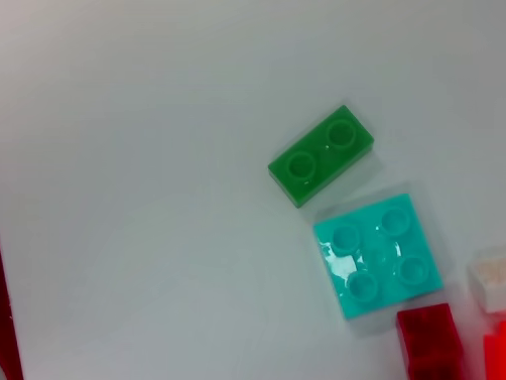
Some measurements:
Not the length, the width: how wide is the green block located at [332, 146] in millimeters? Tell me briefly.
Answer:
I'd estimate 16 mm.
Is the turquoise block located at [375, 251]'s width under 70 mm?
Answer:
Yes.
For this image, determine the depth of the turquoise block located at [375, 251]. (in millimeters) Tell me briefly.
Answer:
I'd say 187 mm.
What depth does the camera see the green block located at [332, 146] at in millimeters? Tell me briefly.
Answer:
I'd say 192 mm.
